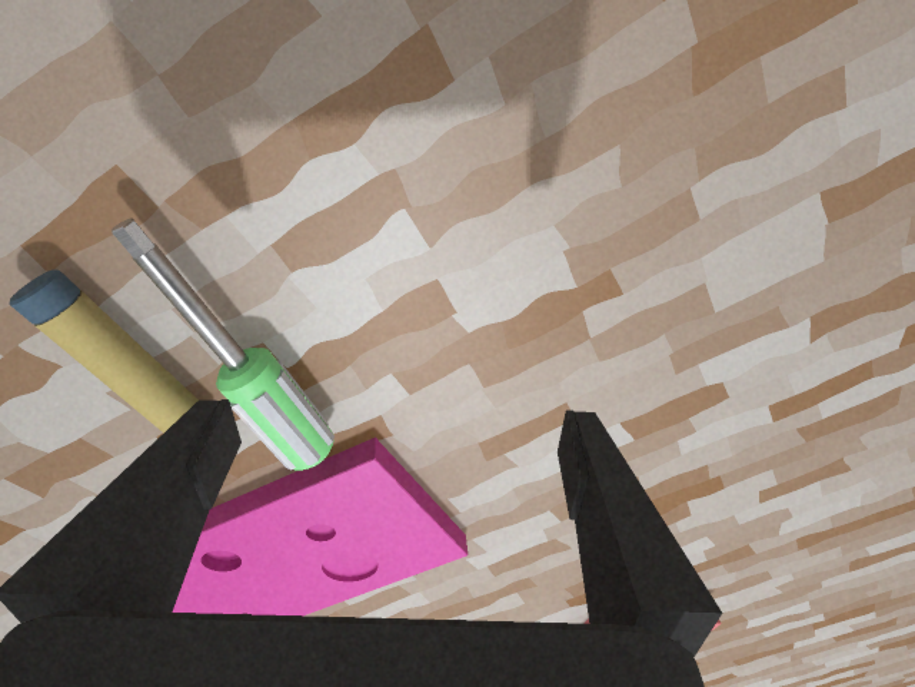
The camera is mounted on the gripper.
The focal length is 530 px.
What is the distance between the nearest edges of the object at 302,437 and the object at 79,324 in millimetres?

17

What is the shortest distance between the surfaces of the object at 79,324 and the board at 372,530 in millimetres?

30

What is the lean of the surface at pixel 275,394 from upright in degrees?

37

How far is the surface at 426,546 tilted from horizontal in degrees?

0

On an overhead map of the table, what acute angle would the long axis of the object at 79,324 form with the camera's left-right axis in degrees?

67

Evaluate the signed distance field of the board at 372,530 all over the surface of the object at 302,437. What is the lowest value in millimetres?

17

